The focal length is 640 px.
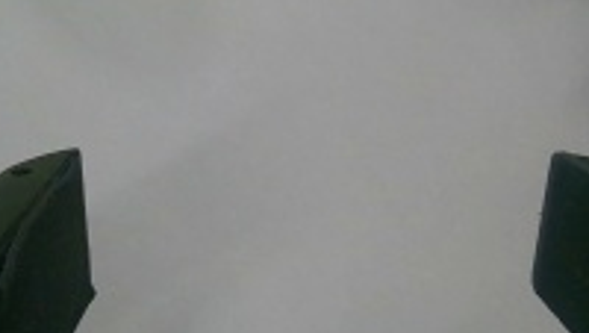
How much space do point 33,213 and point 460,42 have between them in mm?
217

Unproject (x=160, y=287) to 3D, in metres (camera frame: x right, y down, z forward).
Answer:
(-0.035, 0.031, 0.163)

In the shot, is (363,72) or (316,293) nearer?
(316,293)

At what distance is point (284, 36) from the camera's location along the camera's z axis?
225 mm

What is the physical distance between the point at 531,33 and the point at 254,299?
185 mm

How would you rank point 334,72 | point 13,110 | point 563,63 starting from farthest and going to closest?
point 563,63 > point 334,72 > point 13,110

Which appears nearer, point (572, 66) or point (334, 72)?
point (334, 72)

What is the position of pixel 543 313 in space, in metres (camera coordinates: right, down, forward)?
(0.079, 0.047, 0.210)

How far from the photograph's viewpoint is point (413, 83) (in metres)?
0.24

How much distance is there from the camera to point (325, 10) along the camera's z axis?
241 mm

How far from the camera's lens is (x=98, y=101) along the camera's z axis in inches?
7.21

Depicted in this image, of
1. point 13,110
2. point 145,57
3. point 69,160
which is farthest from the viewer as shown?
point 145,57

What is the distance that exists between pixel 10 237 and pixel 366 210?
0.14 m

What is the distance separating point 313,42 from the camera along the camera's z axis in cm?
22.9

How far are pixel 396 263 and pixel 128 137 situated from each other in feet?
0.29

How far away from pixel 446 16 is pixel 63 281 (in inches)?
8.58

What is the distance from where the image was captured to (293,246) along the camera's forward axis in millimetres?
185

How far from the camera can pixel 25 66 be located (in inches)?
7.05

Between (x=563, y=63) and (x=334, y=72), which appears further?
(x=563, y=63)

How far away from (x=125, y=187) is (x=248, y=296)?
45 millimetres

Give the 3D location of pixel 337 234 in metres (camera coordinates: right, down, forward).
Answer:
(0.012, 0.020, 0.193)

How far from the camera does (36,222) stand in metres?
0.08

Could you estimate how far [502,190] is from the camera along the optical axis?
0.756 feet
